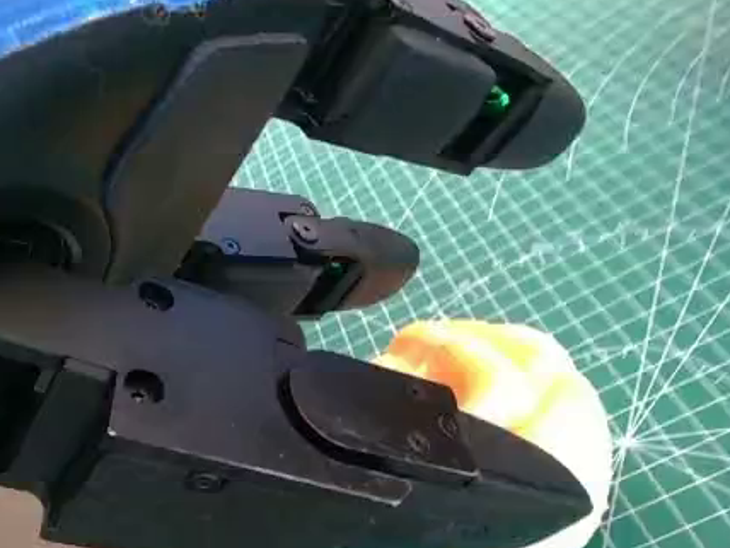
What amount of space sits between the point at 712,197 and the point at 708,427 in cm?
9.4

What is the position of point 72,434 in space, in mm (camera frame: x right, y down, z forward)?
(-29, 16, 63)

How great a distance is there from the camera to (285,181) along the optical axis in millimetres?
374

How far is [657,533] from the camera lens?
184 millimetres

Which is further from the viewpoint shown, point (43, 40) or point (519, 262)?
point (519, 262)

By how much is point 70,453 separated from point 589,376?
191 mm

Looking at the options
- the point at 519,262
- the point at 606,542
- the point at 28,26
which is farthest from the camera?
the point at 519,262

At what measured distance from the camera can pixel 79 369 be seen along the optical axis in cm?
5.9

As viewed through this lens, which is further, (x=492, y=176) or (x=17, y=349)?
(x=492, y=176)

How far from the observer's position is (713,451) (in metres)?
0.19

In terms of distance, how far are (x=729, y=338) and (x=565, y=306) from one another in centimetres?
5.1

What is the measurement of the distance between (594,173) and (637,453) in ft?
0.42

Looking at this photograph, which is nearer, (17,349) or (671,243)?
(17,349)

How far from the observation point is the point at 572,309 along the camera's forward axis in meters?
0.24

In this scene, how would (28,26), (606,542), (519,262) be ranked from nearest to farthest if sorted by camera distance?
(28,26)
(606,542)
(519,262)

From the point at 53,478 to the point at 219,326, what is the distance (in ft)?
0.08

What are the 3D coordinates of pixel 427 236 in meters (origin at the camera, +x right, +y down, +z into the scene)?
(0.027, -0.016, 0.301)

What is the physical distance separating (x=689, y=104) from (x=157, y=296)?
0.28 m

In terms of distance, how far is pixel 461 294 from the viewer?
27.0cm

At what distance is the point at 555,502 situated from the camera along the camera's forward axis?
0.09m

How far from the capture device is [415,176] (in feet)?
1.09

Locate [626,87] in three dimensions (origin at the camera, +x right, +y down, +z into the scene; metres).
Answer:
(0.115, -0.082, 0.316)

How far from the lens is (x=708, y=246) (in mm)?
241
